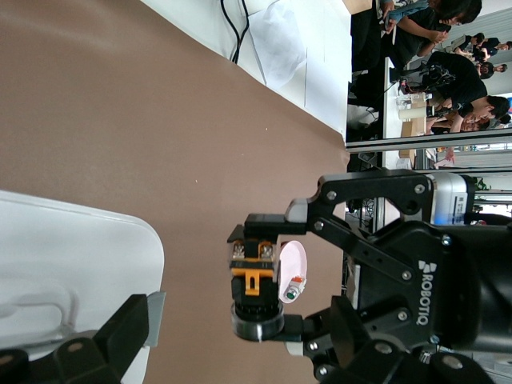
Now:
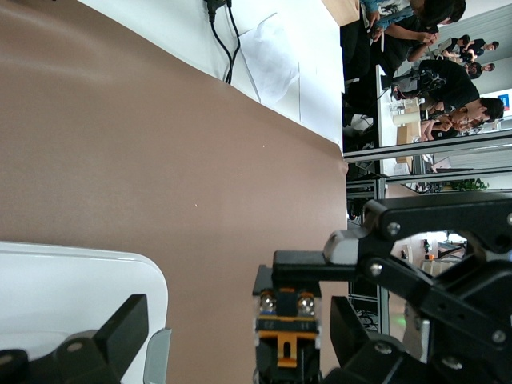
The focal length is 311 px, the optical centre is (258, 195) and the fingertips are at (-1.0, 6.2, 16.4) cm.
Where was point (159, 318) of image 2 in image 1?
[155, 281]
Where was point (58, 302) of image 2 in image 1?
[62, 255]
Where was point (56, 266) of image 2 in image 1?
[59, 220]
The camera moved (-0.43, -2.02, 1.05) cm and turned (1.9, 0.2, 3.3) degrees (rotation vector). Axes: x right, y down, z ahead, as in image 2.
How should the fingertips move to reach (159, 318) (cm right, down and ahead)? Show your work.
In image 1: (155, 281)
Lens distortion: small
With the camera's turn undone = (155, 281) rotated by (-1.9, -0.2, -3.3) degrees = (158, 298)
Shift in y = 298 - 318 = -20 px
Pixels from centre = 298 - 195 = 103 px
Depth = (focal length * move down - pixels from centre * move ahead) / shift = (311 * (-2.02) - 103 * 1.05) / (-20) = (-628.22 - 108.15) / (-20) = -736.37 / (-20) = 36.8 cm
Right of the camera ~ -11.8 cm
Down from the camera ~ 14.7 cm
From the fingertips = (right, down, depth) - fingertips = (-11.8, 14.7, 36.8) - (-1.0, 6.2, 16.4) = (-10.8, 8.5, 20.4) cm
Would the fingertips close on that exact spot? no
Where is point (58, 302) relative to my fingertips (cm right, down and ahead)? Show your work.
In image 1: (62, 255)
Lens distortion: small
With the camera's turn undone = (62, 255) rotated by (-1.9, -0.2, -3.3) degrees = (63, 277)
Shift in y = 277 - 302 = -25 px
Pixels from centre = 277 - 195 = 82 px
Depth = (focal length * move down - pixels from centre * move ahead) / shift = (311 * (-2.02) - 82 * 1.05) / (-25) = (-628.22 - 86.1) / (-25) = -714.32 / (-25) = 28.6 cm
Right of the camera ~ -18.6 cm
Down from the camera ~ 10.0 cm
From the fingertips = (right, down, depth) - fingertips = (-18.6, 10.0, 28.6) - (-1.0, 6.2, 16.4) = (-17.6, 3.8, 12.2) cm
Would the fingertips close on that exact spot? no
